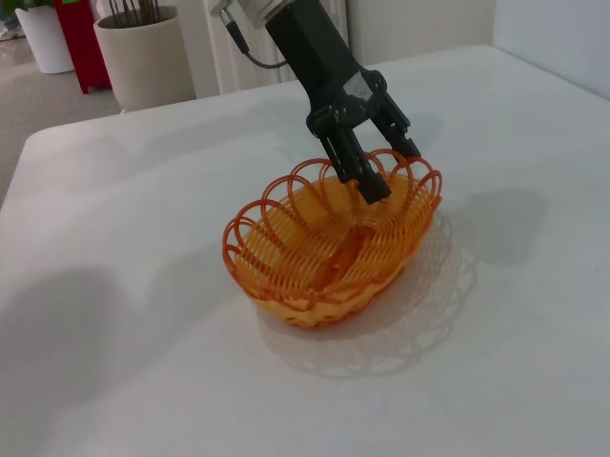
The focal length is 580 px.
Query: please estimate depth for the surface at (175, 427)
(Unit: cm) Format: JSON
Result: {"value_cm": 29.5}
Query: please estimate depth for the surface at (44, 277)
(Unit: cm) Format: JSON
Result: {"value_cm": 42.0}
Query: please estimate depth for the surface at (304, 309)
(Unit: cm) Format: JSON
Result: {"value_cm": 32.8}
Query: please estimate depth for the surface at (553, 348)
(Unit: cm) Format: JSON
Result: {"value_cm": 31.1}
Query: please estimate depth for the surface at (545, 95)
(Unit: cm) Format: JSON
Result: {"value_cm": 59.7}
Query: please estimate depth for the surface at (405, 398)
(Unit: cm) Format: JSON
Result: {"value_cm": 29.4}
